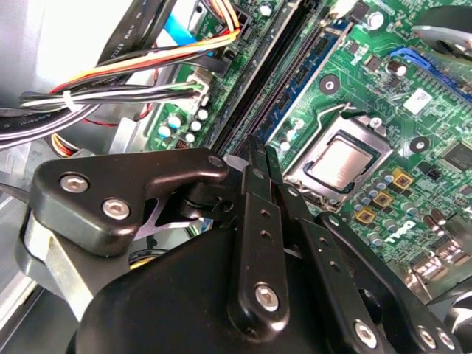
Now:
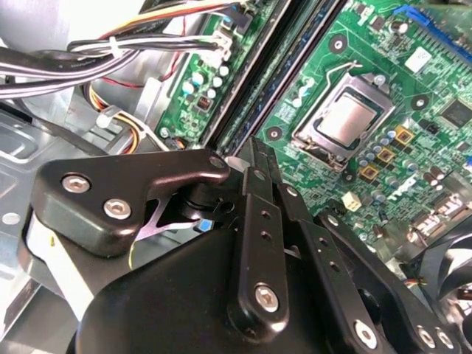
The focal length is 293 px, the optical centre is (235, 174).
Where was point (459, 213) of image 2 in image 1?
[462, 258]
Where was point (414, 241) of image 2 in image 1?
[413, 285]
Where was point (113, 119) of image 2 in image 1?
hidden
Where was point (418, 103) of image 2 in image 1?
[418, 146]
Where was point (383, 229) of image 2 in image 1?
hidden
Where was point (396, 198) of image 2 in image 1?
[394, 241]
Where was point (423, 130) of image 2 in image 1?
[423, 173]
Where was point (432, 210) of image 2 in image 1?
[433, 253]
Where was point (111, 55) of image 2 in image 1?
[68, 109]
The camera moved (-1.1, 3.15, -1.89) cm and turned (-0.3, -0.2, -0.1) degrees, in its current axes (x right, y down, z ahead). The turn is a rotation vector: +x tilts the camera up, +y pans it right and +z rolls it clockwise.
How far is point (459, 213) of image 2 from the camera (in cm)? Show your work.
Same point in image 1: (462, 258)
Lens distortion: small
With the camera's turn undone = (462, 258) rotated by (0.3, 0.2, 0.1) degrees = (463, 257)
Shift in y = 257 - 213 = 44 px
Pixels from centre = 257 - 174 = 83 px
Depth = (focal length * move down - pixels from centre * move ahead) / shift = (293 * 3.15 - 83 * (-1.89)) / 44 = (922.95 - (-156.87)) / 44 = 1079.82 / 44 = 24.5 cm
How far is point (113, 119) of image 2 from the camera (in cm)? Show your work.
Same point in image 1: hidden, so can't triangulate
Depth: about 20.7 cm
